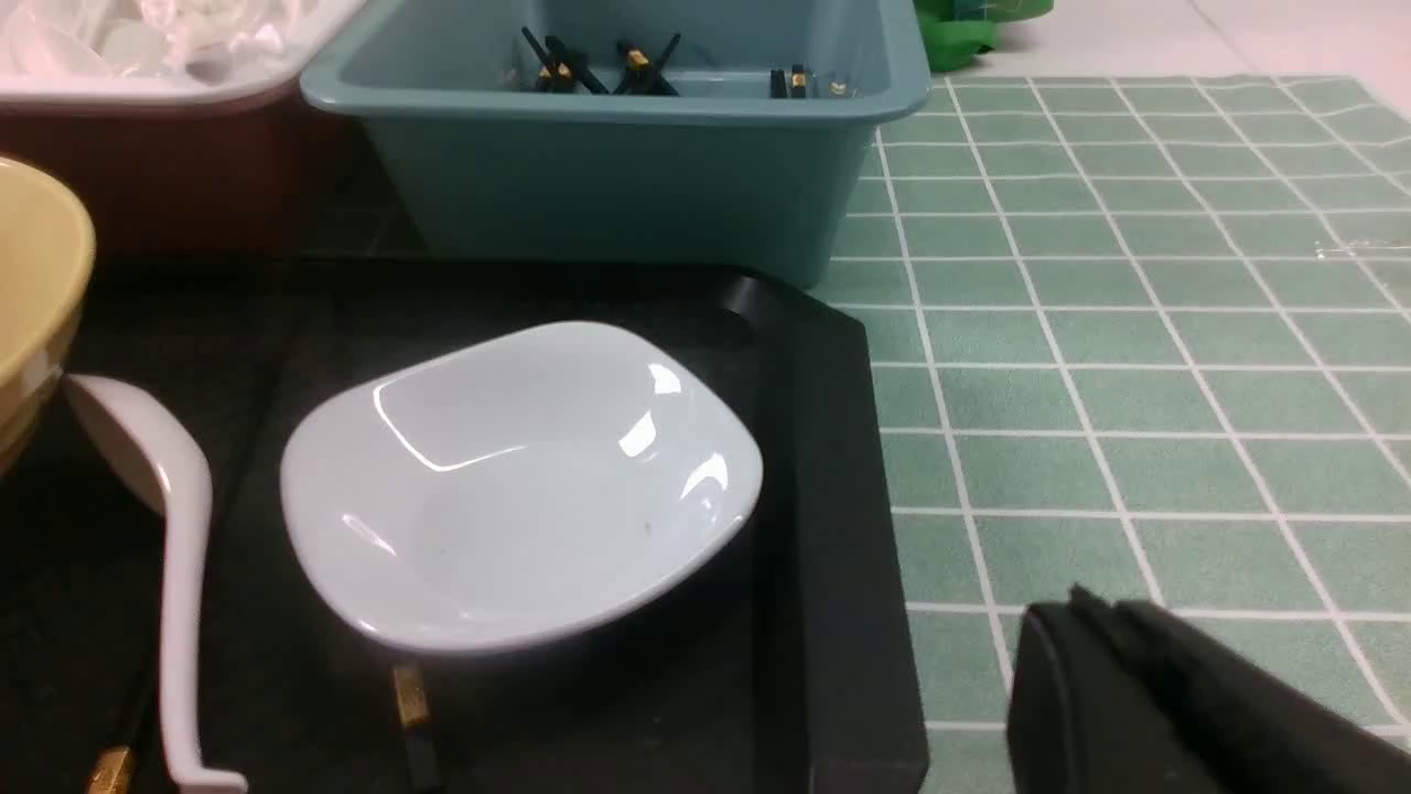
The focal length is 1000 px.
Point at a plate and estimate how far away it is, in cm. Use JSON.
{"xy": [518, 486], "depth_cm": 31.8}
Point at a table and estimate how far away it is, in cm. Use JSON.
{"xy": [1158, 441], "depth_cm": 33.9}
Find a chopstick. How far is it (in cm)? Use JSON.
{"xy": [410, 707], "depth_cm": 25.6}
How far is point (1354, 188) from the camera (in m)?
0.474
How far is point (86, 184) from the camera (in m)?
0.404
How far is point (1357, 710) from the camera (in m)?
0.256
